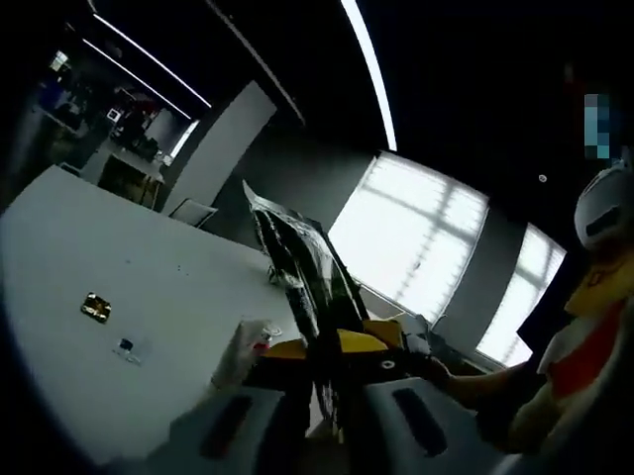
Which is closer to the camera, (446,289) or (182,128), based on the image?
(446,289)

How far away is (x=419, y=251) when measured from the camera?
2335mm

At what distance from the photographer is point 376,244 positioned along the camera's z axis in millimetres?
2551

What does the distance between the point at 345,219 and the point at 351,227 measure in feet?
0.463

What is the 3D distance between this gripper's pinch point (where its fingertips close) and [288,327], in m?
0.674

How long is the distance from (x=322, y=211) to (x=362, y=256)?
0.834 metres

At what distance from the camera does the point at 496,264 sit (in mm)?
1851

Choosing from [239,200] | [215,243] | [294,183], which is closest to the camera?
[215,243]

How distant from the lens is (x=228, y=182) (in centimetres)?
367.7

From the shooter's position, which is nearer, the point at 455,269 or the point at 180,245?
the point at 180,245

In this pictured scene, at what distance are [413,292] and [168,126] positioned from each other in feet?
21.769

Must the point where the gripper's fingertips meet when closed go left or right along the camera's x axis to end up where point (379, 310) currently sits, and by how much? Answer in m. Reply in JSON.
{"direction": "right", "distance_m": 0.695}

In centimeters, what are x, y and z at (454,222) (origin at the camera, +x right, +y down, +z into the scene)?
(166.5, -18.6, 223.4)

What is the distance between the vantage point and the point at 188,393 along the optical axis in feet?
0.724

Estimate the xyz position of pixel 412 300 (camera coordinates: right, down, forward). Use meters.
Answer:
(1.081, 0.750, 2.229)

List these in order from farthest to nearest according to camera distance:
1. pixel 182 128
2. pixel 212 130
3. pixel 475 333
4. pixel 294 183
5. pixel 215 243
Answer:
pixel 182 128
pixel 294 183
pixel 212 130
pixel 475 333
pixel 215 243

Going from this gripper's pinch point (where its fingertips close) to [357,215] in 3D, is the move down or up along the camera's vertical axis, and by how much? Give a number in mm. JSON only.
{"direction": "up", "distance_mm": 340}

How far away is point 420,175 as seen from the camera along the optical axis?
2.551 meters

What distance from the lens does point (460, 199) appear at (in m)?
2.259

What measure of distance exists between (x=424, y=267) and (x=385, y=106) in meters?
1.862

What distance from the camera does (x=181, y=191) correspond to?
2.360 metres

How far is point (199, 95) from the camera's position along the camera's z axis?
11.112 ft

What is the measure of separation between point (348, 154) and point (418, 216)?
1.397m

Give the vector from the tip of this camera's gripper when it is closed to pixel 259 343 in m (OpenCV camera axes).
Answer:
(-0.100, 0.127, 0.179)

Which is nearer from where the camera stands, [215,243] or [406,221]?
[215,243]

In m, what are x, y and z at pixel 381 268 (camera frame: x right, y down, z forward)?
(0.742, 0.387, 2.464)

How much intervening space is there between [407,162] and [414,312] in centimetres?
199.0
